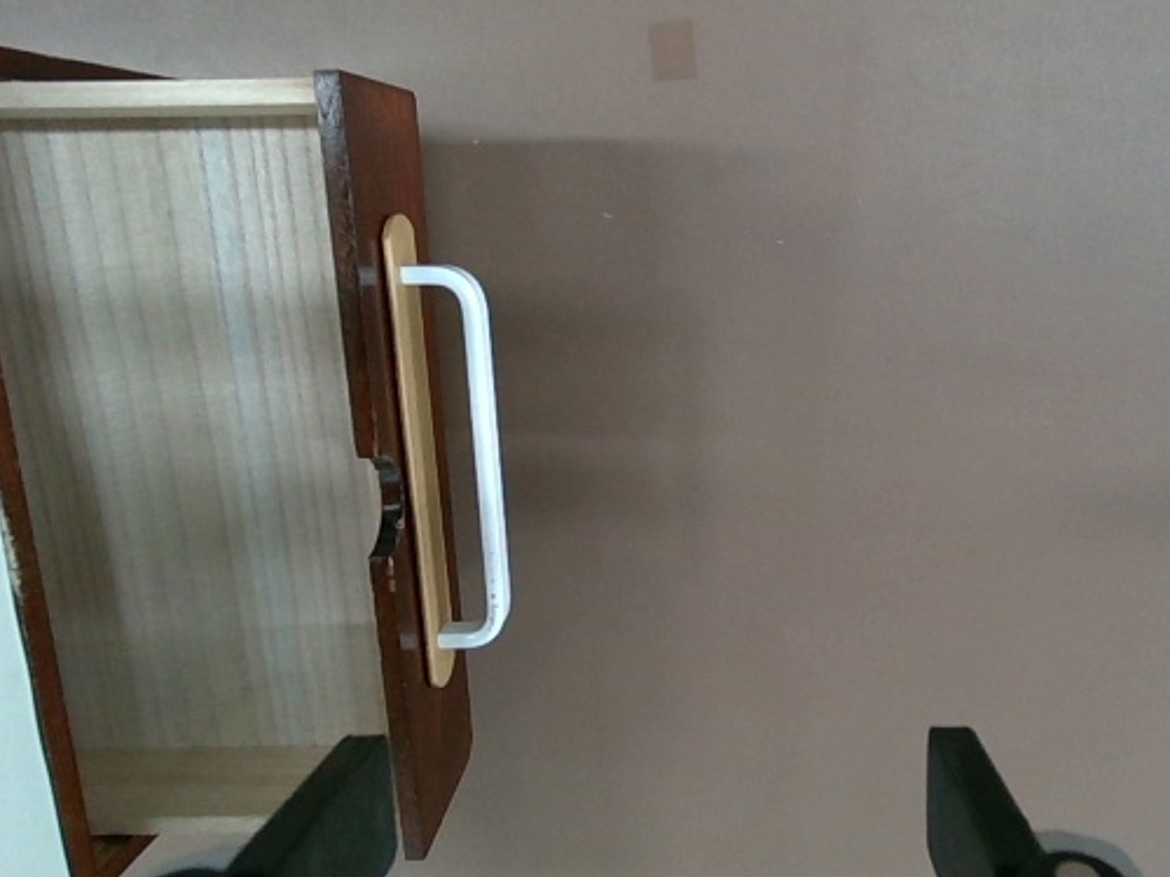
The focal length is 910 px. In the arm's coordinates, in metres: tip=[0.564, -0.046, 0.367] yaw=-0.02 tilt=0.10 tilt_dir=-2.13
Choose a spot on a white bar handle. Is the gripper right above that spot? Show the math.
White bar handle: at (483, 454)
Spot straight below the gripper: (729, 340)
Error right in the picture ≈ -0.100 m
Error up in the picture ≈ -0.022 m
Picture right, in the arm's axes = (cos(yaw), sin(yaw)) = (cos(-0.02), sin(-0.02)) = (1.000, -0.020)
Picture up, in the arm's axes = (-sin(yaw), cos(yaw)) = (0.020, 1.000)
Move = error right × picture right + error up × picture up = -0.100 × (1.000, -0.020) + (-0.022) × (0.020, 1.000) = (-0.100, -0.020) m
New position = tip + move = (0.564, -0.046) + (-0.100, -0.020) = (0.464, -0.066) m
Length of the move = √((-0.100)² + (-0.020)²) = 0.102 m
Lined up (within 0.02 m)? 0.102 ≥ 0.02, so no
